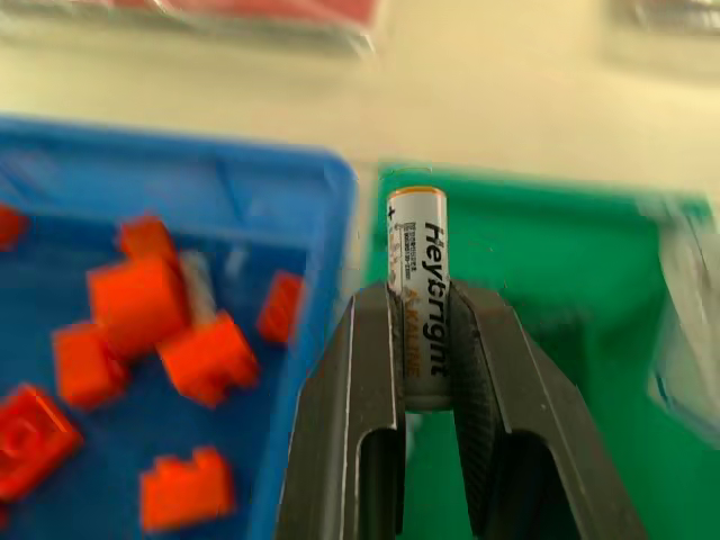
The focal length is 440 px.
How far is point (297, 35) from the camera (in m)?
0.291
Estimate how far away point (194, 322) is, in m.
0.198
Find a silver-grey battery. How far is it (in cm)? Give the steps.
Position in the image: (416, 295)
Endpoints: (417, 187), (421, 411)
Apparent size = sqrt((421 - 417)^2 + (411 - 187)^2) = 224 px
Physical size ≈ 4.9 cm
Distance from the camera = focal length * physical size / apparent size = 440 * 4.9 / 224 = 9.6 cm
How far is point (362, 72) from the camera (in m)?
0.279
